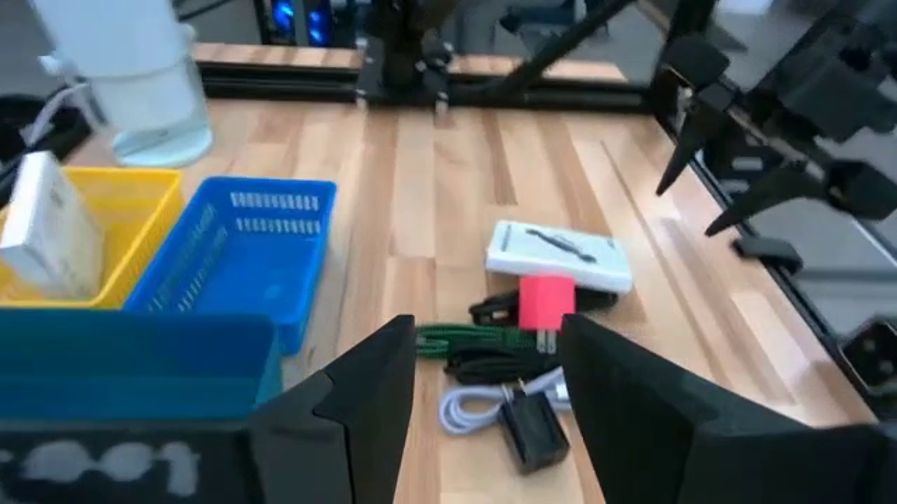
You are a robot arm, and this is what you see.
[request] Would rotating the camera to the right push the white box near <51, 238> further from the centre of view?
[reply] yes
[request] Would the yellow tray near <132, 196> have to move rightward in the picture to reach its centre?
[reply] yes
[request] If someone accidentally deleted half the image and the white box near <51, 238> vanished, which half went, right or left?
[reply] left
